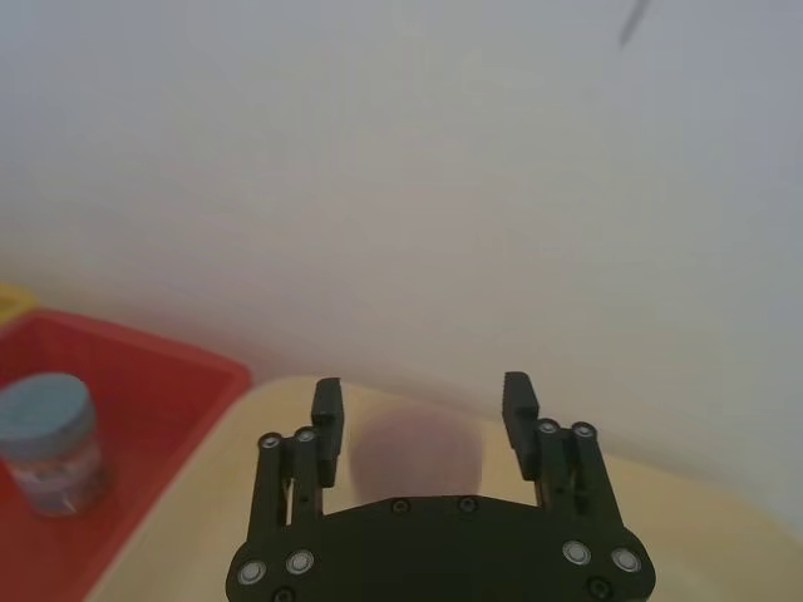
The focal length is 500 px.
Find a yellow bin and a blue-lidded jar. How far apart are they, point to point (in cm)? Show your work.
Yellow bin: at (18, 301), depth: about 35.4 cm
Blue-lidded jar: at (48, 442), depth: about 26.2 cm
Difference in the image plane: about 11.6 cm
Depth difference = 35.4 - 26.2 = 9.2 cm
Straight-line distance = sqrt(difference in the image plane^2 + depth difference^2) = sqrt(11.6^2 + 9.2^2) = 14.8 cm
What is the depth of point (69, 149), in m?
0.348
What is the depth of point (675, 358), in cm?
29.1
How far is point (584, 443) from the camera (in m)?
0.146
